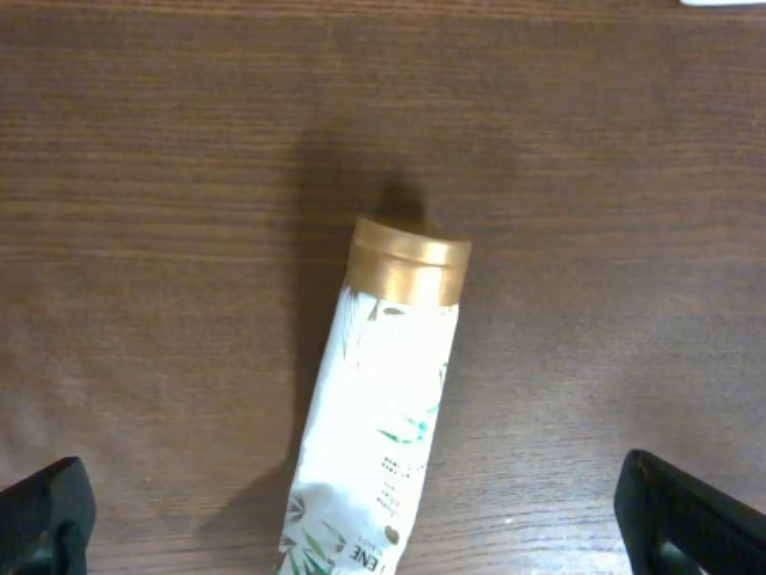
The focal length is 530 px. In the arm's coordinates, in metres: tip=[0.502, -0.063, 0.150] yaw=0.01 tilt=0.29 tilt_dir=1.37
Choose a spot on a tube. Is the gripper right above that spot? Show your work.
Tube: pixel (359, 480)
Where the gripper would land: (336, 327)
Gap right in the image ~ 0.010 m
Gap up in the image ~ -0.070 m
Image right, in the arm's axes = (cos(yaw), sin(yaw)) = (cos(0.01), sin(0.01)) = (1.000, 0.010)
Image up, in the arm's axes = (-sin(yaw), cos(yaw)) = (-0.010, 1.000)
Move = gap right * image right + gap up * image up = 0.010 * (1.000, 0.010) + (-0.070) * (-0.010, 1.000) = (0.011, -0.070) m
Target = tip + move = (0.502, -0.063) + (0.011, -0.070) = (0.513, -0.133) m
Length of the move = sqrt(0.011**2 + (-0.070)**2) = 0.071 m
Lined up (within 0.02 m)? 0.071 >= 0.02, so no
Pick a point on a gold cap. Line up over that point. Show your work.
Gold cap: pixel (406, 267)
Where the gripper would land: (336, 327)
Gap right in the image ~ 0.025 m
Gap up in the image ~ 0.027 m
Image right, in the arm's axes = (cos(yaw), sin(yaw)) = (cos(0.01), sin(0.01)) = (1.000, 0.010)
Image up, in the arm's axes = (-sin(yaw), cos(yaw)) = (-0.010, 1.000)
Move = gap right * image right + gap up * image up = 0.025 * (1.000, 0.010) + 0.027 * (-0.010, 1.000) = (0.025, 0.027) m
Target = tip + move = (0.502, -0.063) + (0.025, 0.027) = (0.527, -0.036) m
Length of the move = sqrt(0.025**2 + 0.027**2) = 0.037 m
Lined up before the move (within 0.02 m)? 0.037 >= 0.02, so no
